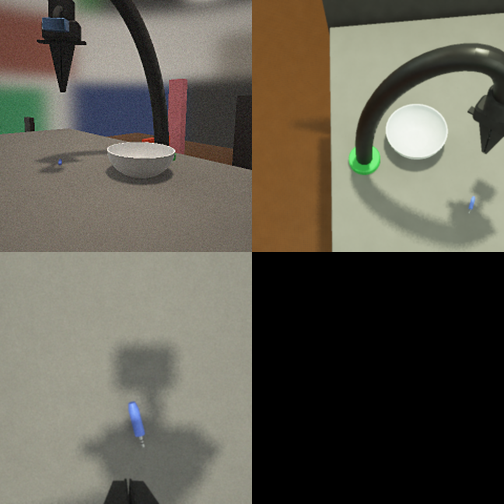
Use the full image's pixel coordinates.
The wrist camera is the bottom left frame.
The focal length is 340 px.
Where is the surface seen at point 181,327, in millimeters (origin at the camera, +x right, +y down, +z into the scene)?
(52, -48, 333)

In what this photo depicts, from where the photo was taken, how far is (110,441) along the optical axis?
35.3 centimetres

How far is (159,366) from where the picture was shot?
1.115ft

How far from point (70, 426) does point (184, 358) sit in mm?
133

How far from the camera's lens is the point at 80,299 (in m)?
0.32

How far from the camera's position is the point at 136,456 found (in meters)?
0.36

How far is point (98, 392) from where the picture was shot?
1.118 ft

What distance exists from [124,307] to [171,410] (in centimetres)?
11.3

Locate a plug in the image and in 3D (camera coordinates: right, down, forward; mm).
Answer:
(136, 421), at (11, 43, 340)

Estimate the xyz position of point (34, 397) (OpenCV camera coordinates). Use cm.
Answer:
(-9.0, 1.9, 33.7)

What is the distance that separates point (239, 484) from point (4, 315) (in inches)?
11.71

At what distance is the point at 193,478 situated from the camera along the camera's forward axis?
370 millimetres

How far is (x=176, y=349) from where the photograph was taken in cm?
33.7

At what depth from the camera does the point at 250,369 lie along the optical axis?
0.35m
